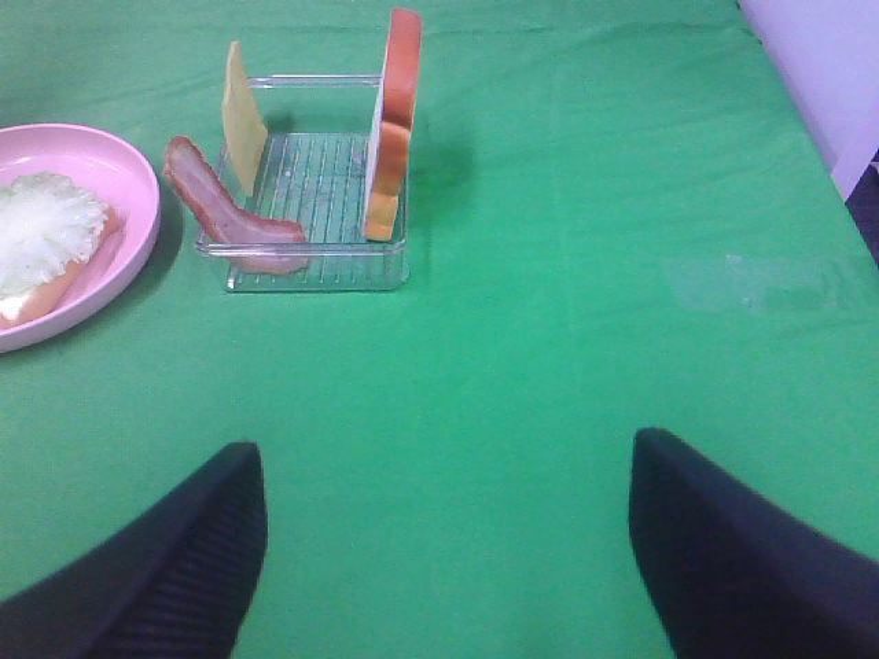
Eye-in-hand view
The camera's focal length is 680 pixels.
1. How far are the tips of the gripper jaws from the bacon strip @ (227, 223) in cm? Use a full sentence.
Distance from the claw tips to the bacon strip @ (227, 223) is estimated at 36.5 cm.
